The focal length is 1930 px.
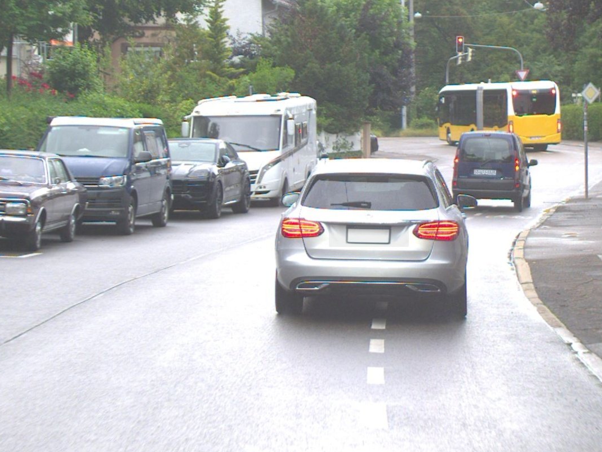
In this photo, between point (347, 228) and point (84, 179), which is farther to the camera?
point (84, 179)

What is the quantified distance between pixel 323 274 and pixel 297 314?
0.69 m

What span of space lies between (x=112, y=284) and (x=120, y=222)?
10838 millimetres

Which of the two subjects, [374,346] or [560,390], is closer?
[560,390]

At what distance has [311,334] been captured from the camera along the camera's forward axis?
16643 mm

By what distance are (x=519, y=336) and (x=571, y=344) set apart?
59 centimetres

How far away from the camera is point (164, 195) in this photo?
3429 cm

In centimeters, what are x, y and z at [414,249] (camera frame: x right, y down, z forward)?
(97, 20, 1654)

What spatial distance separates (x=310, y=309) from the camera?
56.8 ft

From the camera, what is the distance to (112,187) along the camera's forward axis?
32.5 m

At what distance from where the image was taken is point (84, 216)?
97.7 ft

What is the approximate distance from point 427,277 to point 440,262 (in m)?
0.20

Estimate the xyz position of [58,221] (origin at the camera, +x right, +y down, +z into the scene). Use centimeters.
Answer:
(-353, -6, 2805)

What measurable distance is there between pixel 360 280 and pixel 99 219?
52.8ft

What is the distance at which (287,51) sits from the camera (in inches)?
3038

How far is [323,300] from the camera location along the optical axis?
655 inches

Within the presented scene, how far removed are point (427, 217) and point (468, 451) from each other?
20.9 ft

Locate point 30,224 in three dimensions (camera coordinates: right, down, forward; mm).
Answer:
(-3832, -28, 27218)

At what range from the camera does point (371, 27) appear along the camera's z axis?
77.8 metres

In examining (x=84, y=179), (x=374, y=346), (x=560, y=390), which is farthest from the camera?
(x=84, y=179)

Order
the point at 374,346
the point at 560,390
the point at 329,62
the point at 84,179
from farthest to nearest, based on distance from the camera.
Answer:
the point at 329,62, the point at 84,179, the point at 374,346, the point at 560,390

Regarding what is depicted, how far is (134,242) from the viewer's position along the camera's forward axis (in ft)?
103
